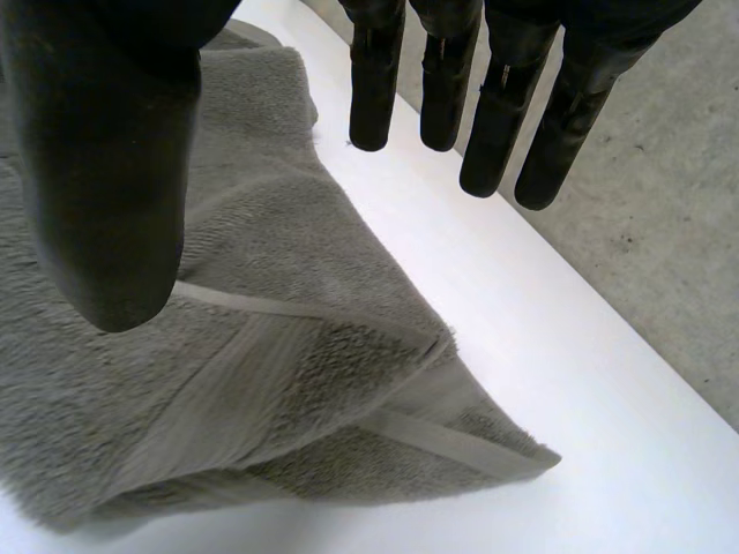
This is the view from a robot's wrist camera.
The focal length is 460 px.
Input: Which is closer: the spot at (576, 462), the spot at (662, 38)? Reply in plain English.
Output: The spot at (576, 462) is nearer the lens.
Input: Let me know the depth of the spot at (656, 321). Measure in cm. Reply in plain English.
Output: 57.2 cm.
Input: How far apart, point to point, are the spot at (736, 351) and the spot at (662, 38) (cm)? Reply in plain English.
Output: The distance is about 37.5 cm.
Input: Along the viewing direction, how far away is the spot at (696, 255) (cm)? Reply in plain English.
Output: Estimated at 53.5 cm.
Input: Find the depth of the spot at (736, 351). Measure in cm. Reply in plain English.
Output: The spot at (736, 351) sits about 52.4 cm away.
